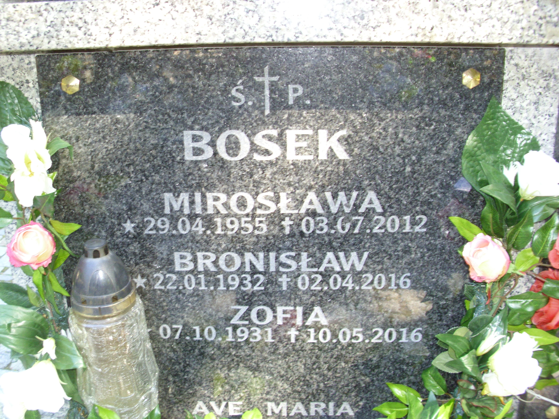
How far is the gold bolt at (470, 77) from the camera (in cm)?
72.6
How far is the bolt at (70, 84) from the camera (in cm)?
73.1
